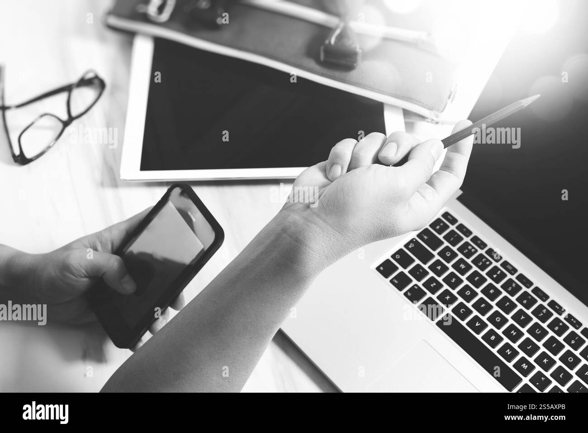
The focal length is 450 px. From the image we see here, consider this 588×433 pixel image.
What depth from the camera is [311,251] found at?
0.46 metres

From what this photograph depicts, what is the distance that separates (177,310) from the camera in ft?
1.86

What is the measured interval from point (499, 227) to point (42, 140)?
674 millimetres

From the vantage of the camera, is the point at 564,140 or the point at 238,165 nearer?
the point at 564,140

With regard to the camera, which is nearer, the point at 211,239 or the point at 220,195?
the point at 211,239

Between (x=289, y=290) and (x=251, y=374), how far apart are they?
0.13 meters

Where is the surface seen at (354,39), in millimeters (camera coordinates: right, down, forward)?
(90, -263, 672)

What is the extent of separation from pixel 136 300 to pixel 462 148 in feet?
1.39

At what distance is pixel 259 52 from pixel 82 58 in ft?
1.00

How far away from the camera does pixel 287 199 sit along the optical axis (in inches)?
22.0

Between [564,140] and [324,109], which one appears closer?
[564,140]

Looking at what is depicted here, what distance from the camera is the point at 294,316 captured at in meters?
0.54

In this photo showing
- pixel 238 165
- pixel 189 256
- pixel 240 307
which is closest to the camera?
pixel 240 307

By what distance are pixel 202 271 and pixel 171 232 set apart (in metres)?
0.07

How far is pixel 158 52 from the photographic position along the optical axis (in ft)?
2.39

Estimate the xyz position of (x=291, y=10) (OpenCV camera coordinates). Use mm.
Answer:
(-3, -327, 719)

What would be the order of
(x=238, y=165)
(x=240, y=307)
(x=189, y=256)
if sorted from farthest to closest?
(x=238, y=165) > (x=189, y=256) > (x=240, y=307)

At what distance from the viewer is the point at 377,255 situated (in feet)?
1.93

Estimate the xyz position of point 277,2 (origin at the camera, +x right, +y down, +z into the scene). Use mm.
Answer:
(-26, -345, 729)

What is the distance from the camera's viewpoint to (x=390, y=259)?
1.93 ft

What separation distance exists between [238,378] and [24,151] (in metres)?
0.49

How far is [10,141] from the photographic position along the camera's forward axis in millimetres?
684

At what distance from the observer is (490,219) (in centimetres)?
60
